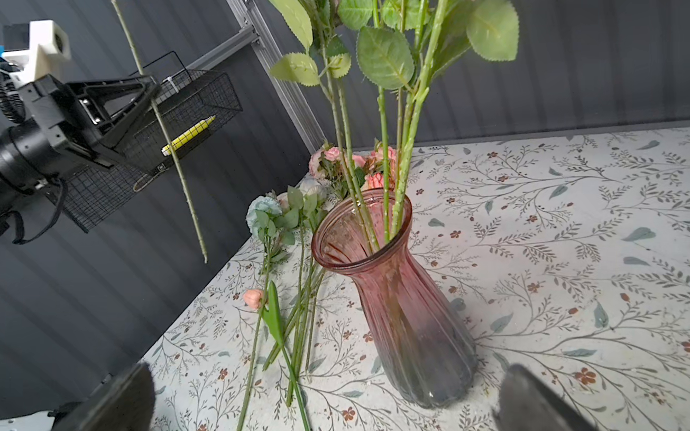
Who is nearer to the camera, the spot at pixel (686, 60) or the spot at pixel (183, 12)? Format: JSON
=> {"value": "spot at pixel (686, 60)"}
Between the spot at pixel (434, 385) and the spot at pixel (488, 288), what's closest to the camera? Format: JSON
=> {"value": "spot at pixel (434, 385)"}
The spot at pixel (203, 91) and the spot at pixel (673, 243): which is further from the camera? Format: JSON
=> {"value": "spot at pixel (203, 91)"}
Work out how far the spot at pixel (389, 395) is from the camera's viewpoint. (in millimeters) Format: JSON
=> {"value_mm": 440}
how far is the spot at pixel (434, 385) from the spot at pixel (389, 395) in real life
(in millimeters) Format: JSON
=> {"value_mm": 82}
Distance from the spot at pixel (673, 243) to the spot at pixel (488, 288), in millimeters? Format: JSON
=> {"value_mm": 198}
